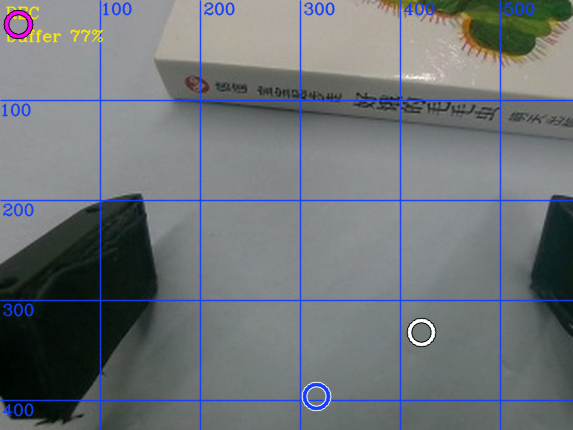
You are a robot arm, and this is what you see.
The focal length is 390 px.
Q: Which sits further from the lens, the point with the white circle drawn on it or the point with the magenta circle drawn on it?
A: point with the magenta circle drawn on it
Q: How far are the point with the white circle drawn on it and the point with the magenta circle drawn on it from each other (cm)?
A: 15.6
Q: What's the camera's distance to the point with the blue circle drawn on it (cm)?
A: 8.5
